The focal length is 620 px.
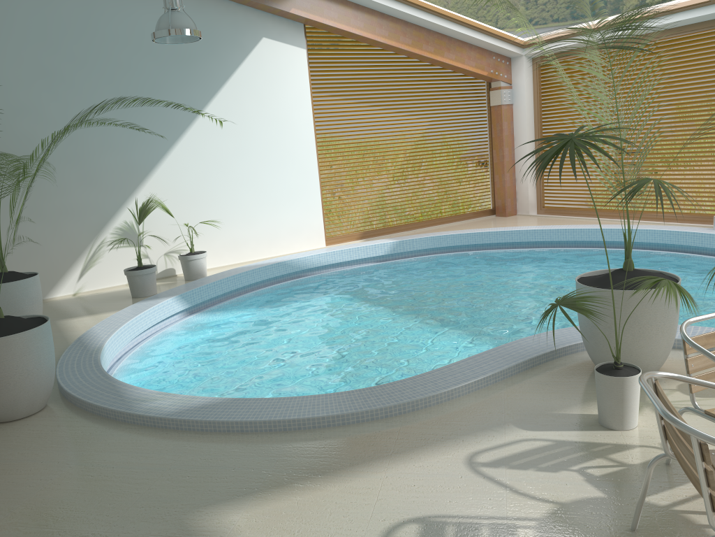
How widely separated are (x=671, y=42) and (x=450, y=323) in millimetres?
6605

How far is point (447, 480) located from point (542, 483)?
46cm

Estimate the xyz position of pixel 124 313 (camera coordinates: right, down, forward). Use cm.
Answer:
(-261, 50, 694)

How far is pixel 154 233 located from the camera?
9.09m

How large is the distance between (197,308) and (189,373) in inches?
96.6

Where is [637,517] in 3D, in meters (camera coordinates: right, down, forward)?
(1.18, 1.05, 2.61)

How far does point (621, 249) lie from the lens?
31.4 ft

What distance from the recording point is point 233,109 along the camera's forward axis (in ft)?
31.1

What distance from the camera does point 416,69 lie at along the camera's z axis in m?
11.8

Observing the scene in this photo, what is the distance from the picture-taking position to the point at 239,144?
962cm

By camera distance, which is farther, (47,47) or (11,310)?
(47,47)

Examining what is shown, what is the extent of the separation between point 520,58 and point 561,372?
895 cm

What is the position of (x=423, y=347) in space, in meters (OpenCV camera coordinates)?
(0.63, 0.76, 5.93)

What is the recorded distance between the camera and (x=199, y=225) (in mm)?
9425

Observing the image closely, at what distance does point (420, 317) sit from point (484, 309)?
0.74m

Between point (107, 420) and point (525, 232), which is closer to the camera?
point (107, 420)

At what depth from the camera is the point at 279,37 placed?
976 centimetres

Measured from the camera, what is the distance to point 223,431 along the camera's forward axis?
12.8ft

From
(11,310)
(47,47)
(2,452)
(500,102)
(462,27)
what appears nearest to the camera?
(2,452)

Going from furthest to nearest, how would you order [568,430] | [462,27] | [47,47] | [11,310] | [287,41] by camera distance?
[462,27]
[287,41]
[47,47]
[11,310]
[568,430]

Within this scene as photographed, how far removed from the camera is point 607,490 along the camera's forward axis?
115 inches

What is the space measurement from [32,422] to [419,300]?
457 cm

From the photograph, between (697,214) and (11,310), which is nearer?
(11,310)
